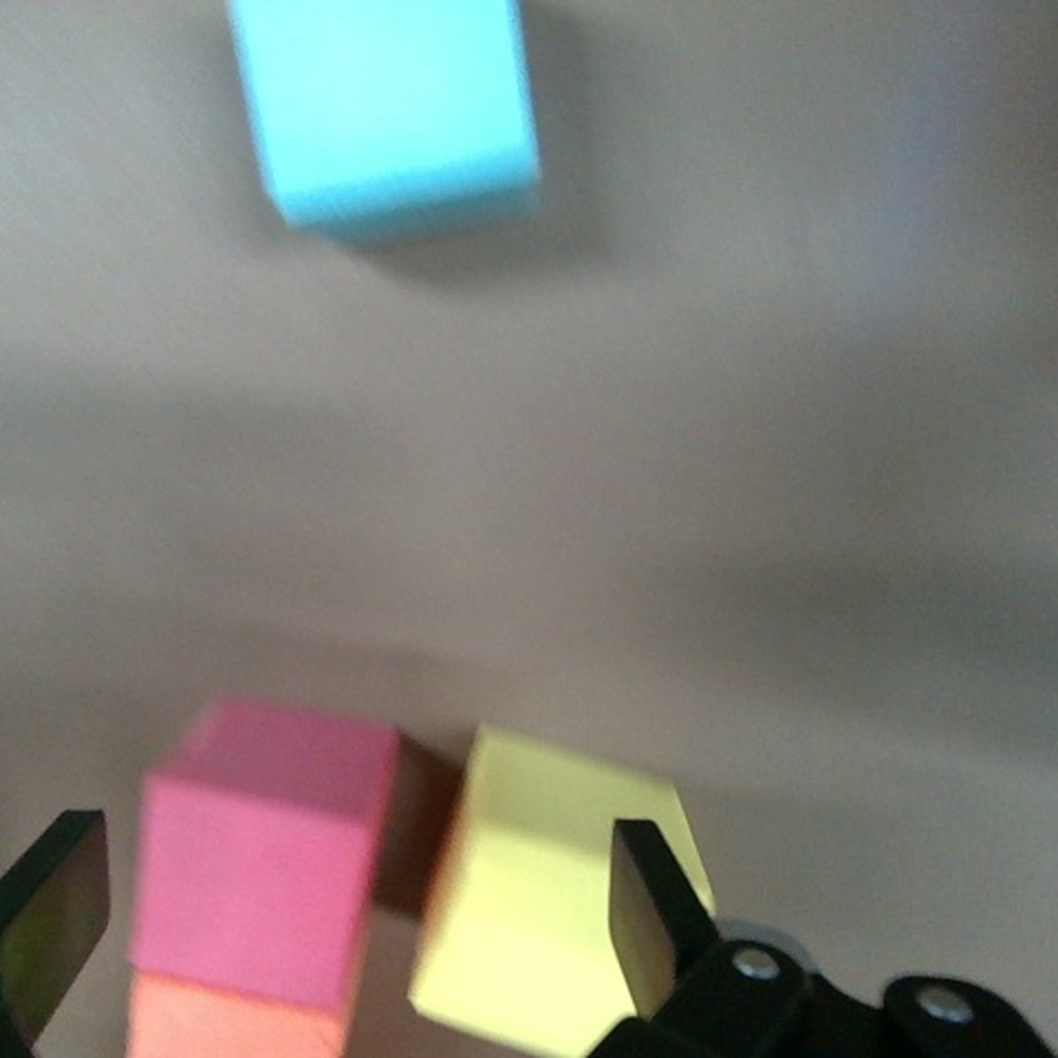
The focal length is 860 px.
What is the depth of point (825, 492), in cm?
24.7
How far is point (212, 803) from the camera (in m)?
0.22
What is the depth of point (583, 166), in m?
0.24
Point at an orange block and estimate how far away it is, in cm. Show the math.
Location: (179, 1019)
Endpoints: (131, 1015), (349, 1015)
Size in the image = 349 - 131 = 218 px
Real size ≈ 6.3 cm
Depth = focal length · real size / size in the image = 860 · 6.3 / 218 = 24.9 cm
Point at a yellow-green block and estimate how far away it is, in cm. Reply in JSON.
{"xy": [519, 970], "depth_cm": 21.7}
